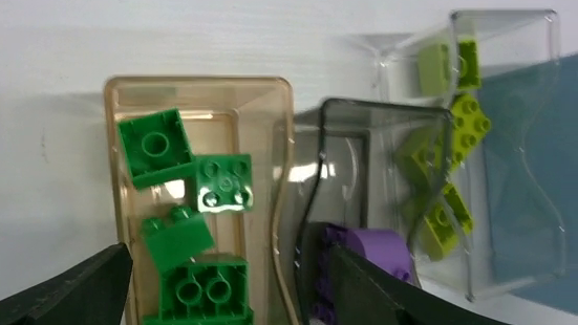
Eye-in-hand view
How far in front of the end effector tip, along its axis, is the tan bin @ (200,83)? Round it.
Something like 7 cm.
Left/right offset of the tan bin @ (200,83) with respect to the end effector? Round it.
About 1 cm left, I think.
